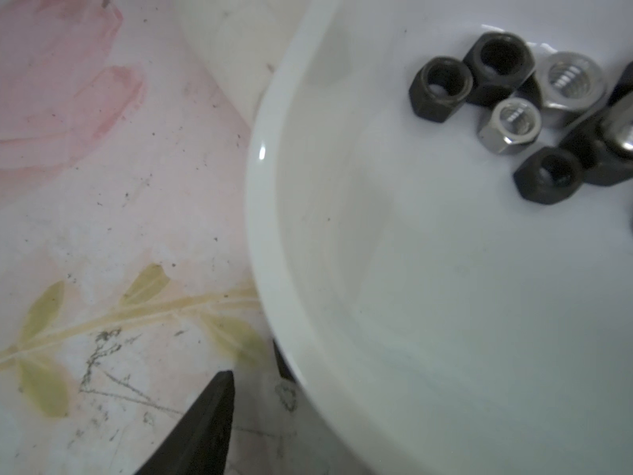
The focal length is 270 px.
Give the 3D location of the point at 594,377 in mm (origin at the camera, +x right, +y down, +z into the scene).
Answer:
(98, 46, 101)

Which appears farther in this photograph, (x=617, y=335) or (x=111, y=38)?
(x=111, y=38)

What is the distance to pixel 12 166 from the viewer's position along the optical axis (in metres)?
0.12

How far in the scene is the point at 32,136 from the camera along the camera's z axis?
0.12m

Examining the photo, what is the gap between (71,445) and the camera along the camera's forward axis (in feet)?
0.32

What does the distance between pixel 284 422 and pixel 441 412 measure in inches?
2.21

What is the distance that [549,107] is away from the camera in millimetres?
111

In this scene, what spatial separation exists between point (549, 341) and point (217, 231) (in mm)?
134

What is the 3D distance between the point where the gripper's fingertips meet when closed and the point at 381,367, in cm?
2.9

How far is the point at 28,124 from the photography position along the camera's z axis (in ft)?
0.40

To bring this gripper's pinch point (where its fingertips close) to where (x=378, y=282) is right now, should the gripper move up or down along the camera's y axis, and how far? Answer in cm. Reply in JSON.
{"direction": "up", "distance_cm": 3.3}

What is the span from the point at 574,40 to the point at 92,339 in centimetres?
23.2

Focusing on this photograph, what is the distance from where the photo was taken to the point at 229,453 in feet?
0.32

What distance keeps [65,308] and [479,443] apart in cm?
16.6

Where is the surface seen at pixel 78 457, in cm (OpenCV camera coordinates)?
(-9.0, 7.7, 9.6)

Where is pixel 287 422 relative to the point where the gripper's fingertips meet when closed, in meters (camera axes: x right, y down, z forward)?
(-0.006, 0.014, 0.003)

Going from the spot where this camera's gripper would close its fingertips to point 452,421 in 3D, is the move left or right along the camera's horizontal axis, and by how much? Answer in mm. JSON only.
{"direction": "right", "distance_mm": 52}

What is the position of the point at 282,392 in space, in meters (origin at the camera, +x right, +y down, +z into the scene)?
(-0.013, 0.054, 0.100)

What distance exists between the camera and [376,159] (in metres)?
0.12

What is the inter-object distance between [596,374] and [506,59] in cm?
11.6

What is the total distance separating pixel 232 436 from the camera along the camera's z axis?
3.84 inches

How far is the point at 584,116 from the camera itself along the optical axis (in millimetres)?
113

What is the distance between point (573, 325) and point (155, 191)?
0.575 ft

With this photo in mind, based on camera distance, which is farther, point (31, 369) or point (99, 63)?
point (99, 63)
